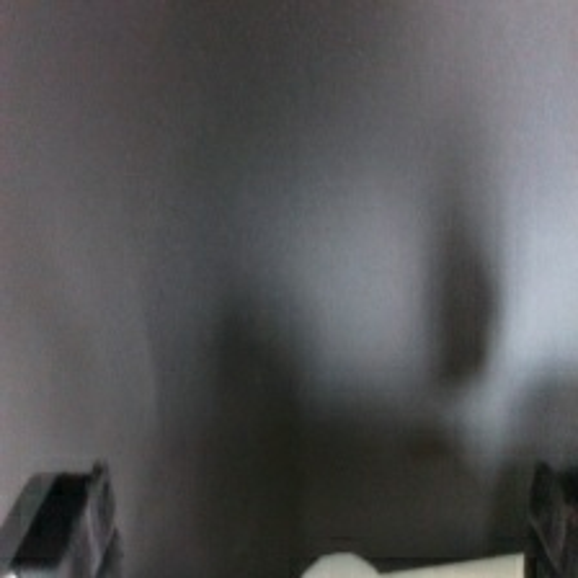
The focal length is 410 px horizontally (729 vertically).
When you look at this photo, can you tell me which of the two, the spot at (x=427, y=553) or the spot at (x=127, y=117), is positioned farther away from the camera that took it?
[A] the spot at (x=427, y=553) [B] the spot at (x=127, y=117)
A
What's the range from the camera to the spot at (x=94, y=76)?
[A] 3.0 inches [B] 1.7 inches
A
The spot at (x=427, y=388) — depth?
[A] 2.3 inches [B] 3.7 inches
B
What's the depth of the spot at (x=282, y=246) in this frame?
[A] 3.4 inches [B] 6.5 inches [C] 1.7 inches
A
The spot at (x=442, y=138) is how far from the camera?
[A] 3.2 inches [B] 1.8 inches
A
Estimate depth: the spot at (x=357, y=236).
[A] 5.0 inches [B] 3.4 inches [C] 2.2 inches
B
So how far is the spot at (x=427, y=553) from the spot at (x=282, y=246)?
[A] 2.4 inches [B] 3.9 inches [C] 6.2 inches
A
